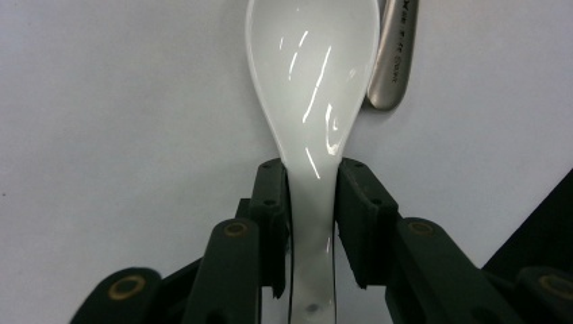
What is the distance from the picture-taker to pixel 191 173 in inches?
4.25

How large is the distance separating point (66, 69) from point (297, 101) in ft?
0.278

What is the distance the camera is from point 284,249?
0.073m

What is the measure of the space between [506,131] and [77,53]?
0.538 feet

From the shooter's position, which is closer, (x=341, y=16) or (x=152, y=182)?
(x=341, y=16)

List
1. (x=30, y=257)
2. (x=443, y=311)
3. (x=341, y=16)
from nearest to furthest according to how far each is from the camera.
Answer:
(x=443, y=311) < (x=341, y=16) < (x=30, y=257)

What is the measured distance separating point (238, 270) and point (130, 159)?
0.073 m

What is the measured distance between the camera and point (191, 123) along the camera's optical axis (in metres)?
0.107

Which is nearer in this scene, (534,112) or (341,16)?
(341,16)

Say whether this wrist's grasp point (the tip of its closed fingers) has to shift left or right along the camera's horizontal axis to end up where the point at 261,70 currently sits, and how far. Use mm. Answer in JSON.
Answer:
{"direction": "left", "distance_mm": 17}

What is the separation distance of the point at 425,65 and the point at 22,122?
0.488ft

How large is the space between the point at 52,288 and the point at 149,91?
0.080 metres

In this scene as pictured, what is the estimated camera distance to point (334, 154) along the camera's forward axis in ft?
0.288

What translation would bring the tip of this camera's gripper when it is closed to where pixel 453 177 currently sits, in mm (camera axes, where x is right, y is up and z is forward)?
(56, 1, 1)

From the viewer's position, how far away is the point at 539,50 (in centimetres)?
11.4

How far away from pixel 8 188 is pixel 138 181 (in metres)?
0.045

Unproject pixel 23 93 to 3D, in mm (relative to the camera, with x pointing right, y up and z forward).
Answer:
(-93, 24, 103)

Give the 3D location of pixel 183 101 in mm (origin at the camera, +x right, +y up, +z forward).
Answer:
(-38, 22, 107)

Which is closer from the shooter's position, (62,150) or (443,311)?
(443,311)

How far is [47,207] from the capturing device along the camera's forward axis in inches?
4.13

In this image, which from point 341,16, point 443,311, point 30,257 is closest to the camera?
point 443,311

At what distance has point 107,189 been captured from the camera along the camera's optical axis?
10.6 cm

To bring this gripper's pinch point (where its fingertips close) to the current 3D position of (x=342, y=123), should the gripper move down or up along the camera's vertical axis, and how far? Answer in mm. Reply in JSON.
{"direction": "up", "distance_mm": 19}

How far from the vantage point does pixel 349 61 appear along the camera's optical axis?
0.086m

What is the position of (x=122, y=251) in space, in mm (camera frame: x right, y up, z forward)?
(-60, -33, 107)

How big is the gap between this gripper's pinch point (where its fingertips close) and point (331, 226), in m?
0.027

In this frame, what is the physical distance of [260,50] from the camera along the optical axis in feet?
0.273
